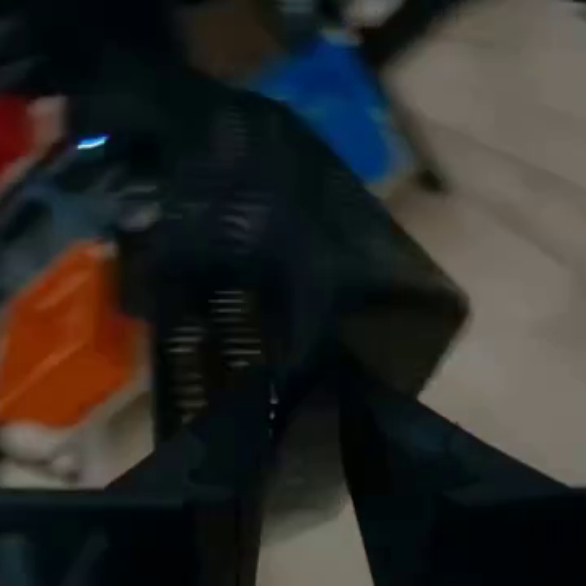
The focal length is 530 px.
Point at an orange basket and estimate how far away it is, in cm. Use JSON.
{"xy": [62, 306], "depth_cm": 53.5}
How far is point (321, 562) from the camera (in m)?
0.293
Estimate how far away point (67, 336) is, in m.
0.533
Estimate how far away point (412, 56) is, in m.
0.562
